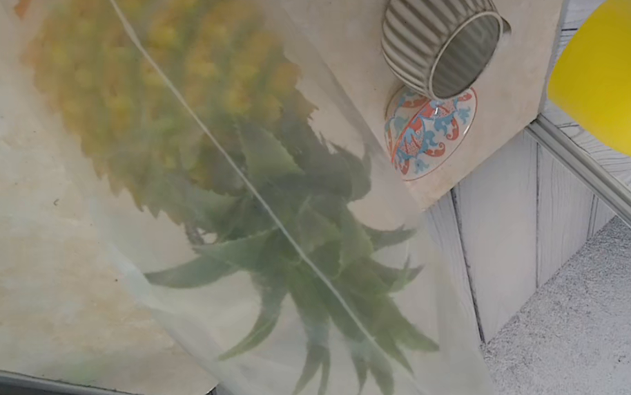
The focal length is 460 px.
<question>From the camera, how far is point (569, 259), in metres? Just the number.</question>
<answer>0.728</answer>
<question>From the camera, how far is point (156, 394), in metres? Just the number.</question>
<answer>0.649</answer>
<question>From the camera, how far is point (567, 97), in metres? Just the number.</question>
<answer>0.265</answer>
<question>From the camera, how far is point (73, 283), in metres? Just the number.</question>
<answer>0.440</answer>
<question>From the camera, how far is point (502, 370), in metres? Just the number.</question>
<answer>0.708</answer>
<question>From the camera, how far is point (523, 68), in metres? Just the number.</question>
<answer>0.635</answer>
